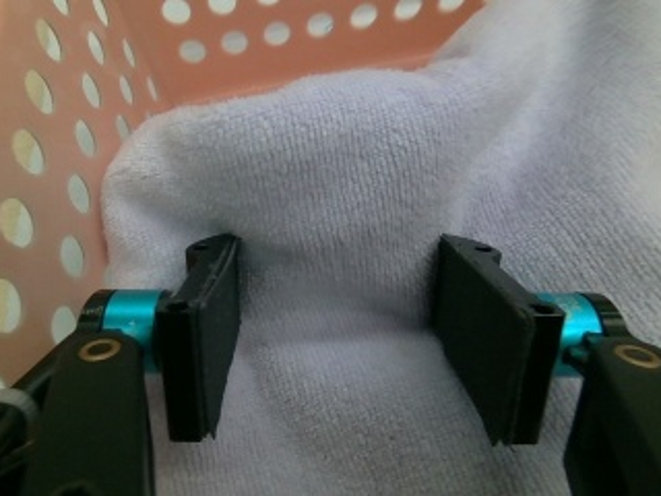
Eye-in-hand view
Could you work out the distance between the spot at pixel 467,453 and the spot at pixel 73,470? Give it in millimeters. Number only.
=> 75
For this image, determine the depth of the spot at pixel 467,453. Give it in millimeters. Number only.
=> 94
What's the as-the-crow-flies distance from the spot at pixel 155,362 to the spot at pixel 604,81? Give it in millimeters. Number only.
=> 158
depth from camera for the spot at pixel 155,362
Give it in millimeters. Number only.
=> 75
